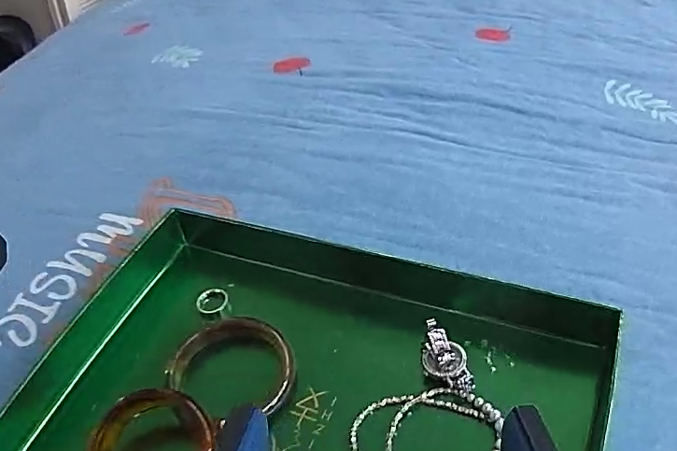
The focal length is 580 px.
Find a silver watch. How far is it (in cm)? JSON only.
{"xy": [446, 356], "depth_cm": 29.9}
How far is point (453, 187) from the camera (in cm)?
44.1
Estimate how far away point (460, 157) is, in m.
0.47
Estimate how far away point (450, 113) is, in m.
0.53
